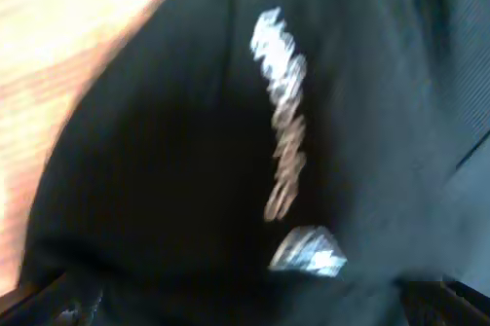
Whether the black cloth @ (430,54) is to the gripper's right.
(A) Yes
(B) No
(A)
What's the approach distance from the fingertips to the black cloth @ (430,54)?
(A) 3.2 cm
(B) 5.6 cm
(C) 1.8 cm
(A)
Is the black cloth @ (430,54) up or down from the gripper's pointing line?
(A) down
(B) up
(B)
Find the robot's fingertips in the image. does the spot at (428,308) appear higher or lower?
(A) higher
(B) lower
(B)
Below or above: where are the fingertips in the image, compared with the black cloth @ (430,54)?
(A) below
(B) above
(A)
